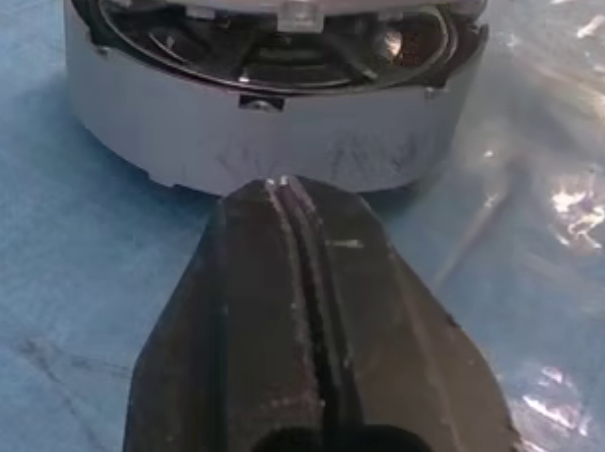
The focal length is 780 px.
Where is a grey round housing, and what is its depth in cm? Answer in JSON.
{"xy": [250, 36], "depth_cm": 14.3}
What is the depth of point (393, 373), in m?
0.063
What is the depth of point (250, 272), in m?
0.073
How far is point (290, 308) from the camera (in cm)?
6.9
